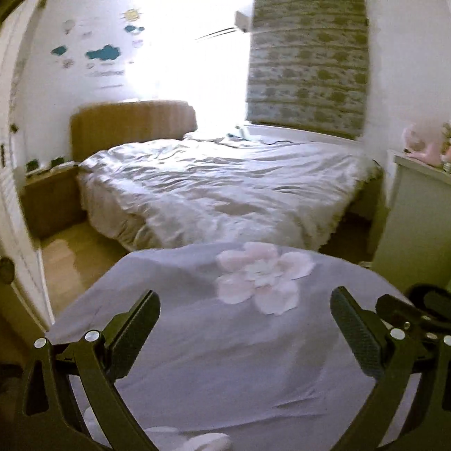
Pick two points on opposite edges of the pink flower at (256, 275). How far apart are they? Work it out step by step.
Real size ≈ 13.1 cm
Edges: (218, 266), (298, 286)
Apparent size = √((298 − 218)² + (286 − 266)²) = 82 px
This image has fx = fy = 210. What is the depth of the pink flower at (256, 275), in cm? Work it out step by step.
Distance from the camera = focal length × real size / apparent size = 210 × 13.1 / 82 = 33.5 cm
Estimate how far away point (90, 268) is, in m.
1.028
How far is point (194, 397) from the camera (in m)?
0.164
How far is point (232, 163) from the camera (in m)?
1.590
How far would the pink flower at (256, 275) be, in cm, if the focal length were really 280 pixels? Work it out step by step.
Distance from the camera = focal length × real size / apparent size = 280 × 13.1 / 82 = 44.7 cm
